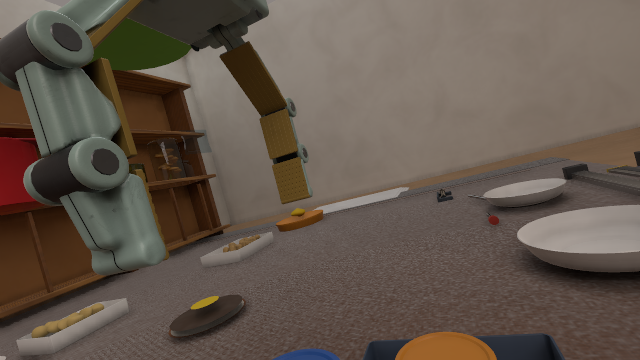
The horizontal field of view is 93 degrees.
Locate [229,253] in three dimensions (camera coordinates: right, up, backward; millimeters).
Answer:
(-410, -333, -1387)

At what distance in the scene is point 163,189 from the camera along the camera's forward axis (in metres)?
2.642

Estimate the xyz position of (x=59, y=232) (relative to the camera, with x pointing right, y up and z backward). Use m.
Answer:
(-1.598, -0.322, -1.877)

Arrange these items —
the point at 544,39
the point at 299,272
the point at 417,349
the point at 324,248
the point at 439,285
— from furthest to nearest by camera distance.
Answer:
the point at 544,39, the point at 324,248, the point at 299,272, the point at 439,285, the point at 417,349

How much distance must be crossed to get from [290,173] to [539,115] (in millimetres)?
2923

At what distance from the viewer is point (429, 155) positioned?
2852mm

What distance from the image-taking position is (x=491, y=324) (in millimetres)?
442

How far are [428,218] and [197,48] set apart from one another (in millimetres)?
1098

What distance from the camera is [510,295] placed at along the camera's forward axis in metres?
0.503

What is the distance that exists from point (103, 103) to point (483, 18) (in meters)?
3.157

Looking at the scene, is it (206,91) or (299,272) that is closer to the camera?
(299,272)

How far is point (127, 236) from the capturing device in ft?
0.418

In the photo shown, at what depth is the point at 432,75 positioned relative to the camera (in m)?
2.769

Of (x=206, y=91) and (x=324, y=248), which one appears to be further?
(x=206, y=91)

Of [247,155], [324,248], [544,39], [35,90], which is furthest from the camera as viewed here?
[247,155]

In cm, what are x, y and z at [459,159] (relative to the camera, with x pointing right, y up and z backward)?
(126.1, 18.5, -276.6)

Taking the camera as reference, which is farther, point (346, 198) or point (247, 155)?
point (247, 155)

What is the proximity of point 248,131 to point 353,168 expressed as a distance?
4.265 feet

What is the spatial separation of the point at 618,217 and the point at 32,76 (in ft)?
2.829

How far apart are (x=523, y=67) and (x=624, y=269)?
2638mm

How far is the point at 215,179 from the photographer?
3.674m

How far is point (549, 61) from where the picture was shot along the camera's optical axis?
2.457 m

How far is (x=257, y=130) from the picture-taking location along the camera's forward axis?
11.365 feet
